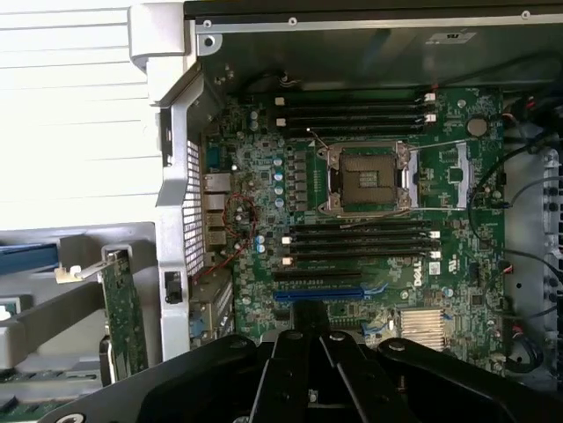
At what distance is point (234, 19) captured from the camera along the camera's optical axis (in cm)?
20.5

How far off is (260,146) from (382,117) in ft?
0.425

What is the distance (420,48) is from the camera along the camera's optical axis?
26.8 centimetres

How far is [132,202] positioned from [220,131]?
0.402 feet

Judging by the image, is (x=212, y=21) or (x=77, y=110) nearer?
(x=212, y=21)

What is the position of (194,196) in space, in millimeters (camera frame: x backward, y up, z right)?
(-297, 16, -74)

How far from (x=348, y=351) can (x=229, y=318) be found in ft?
0.821

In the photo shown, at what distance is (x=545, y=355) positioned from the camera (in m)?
0.371

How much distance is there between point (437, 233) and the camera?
1.137ft

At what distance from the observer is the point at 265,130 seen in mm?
360

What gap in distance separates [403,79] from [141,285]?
34.5 centimetres

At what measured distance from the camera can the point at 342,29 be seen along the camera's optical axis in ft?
0.683

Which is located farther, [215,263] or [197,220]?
[215,263]

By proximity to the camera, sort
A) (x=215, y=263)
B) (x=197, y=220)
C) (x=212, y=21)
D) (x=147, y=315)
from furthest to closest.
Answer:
(x=147, y=315), (x=215, y=263), (x=197, y=220), (x=212, y=21)

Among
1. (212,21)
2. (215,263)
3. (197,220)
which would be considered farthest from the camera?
(215,263)

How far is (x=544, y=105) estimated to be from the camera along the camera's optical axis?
0.362m

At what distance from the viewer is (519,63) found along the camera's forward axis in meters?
0.299

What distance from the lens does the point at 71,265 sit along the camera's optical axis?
0.349 meters

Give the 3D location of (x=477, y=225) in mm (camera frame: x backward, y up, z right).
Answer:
(-366, -10, 209)

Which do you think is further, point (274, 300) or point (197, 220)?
point (274, 300)

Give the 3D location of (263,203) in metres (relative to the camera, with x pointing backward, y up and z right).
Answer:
(-0.364, 0.013, -0.019)

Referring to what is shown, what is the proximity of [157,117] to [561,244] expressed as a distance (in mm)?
417

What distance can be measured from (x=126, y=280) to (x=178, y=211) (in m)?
0.171
